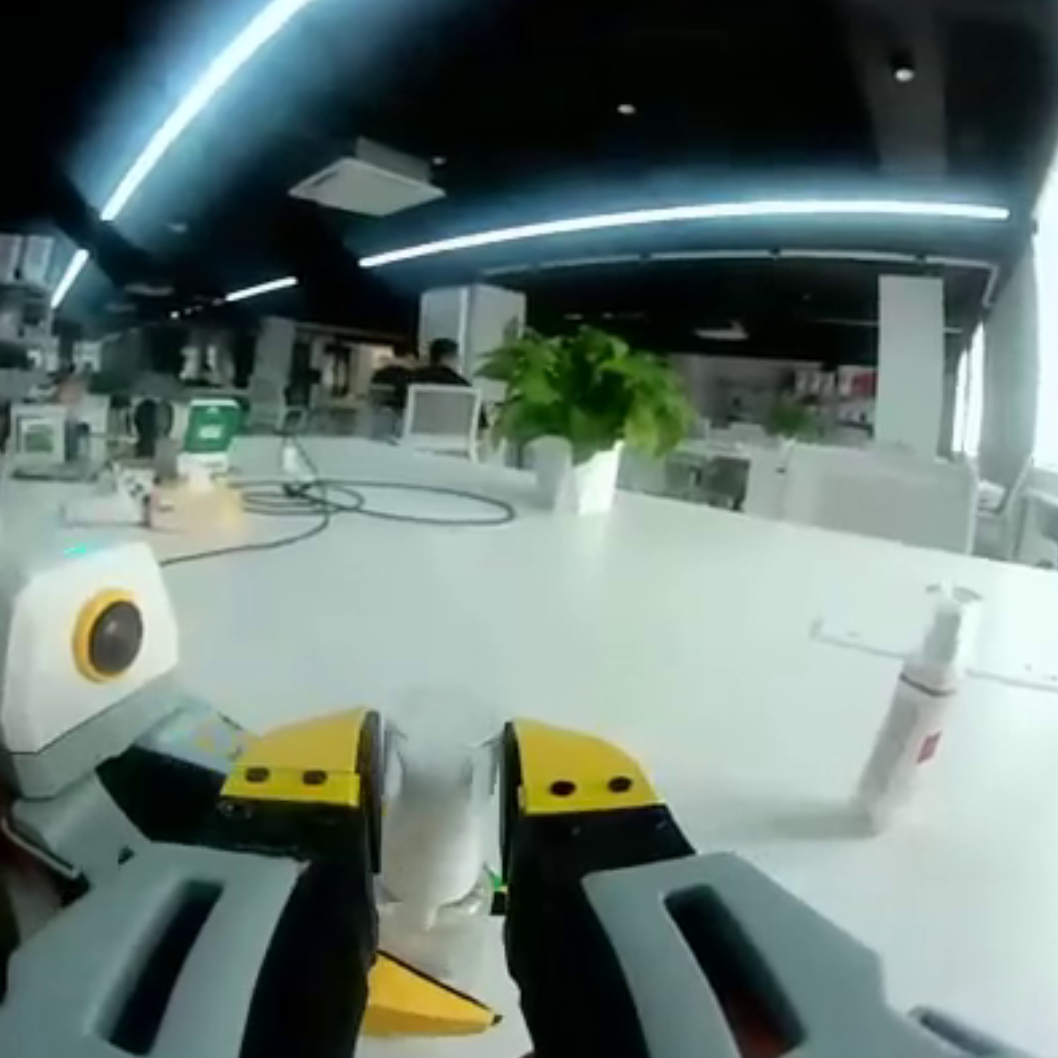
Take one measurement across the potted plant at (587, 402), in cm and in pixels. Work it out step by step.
Real span ≈ 23.9 cm
Endpoints: (536, 441), (652, 354)
Span in the image = √((652 - 536)² + (441 - 354)²) = 145 px
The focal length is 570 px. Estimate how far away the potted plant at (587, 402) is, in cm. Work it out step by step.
Depth = focal length × real span / span in the image = 570 × 23.9 / 145 = 94.0 cm
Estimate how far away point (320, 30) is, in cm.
222.0
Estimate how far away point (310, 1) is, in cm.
179.2
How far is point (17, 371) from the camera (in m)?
3.740
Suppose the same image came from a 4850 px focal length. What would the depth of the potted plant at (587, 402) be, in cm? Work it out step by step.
Depth = focal length × real span / span in the image = 4850 × 23.9 / 145 = 799.4 cm
